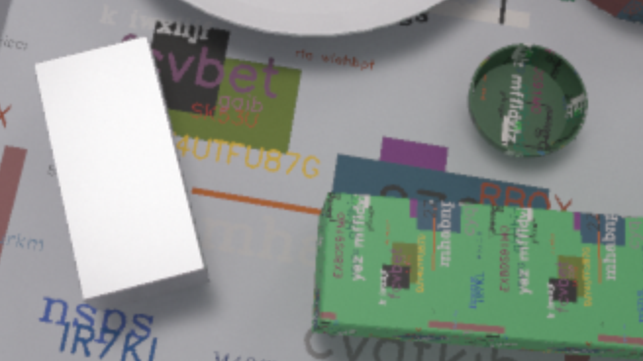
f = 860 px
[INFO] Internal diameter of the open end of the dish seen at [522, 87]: 5.1 cm
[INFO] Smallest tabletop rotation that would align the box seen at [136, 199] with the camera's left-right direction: 74 deg
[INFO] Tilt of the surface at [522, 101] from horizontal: 0 deg
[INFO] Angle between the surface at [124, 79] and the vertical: 90 deg
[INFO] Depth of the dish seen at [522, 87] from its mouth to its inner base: 1.4 cm
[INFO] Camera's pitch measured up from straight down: 14 deg
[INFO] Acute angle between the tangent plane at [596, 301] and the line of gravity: 90 deg
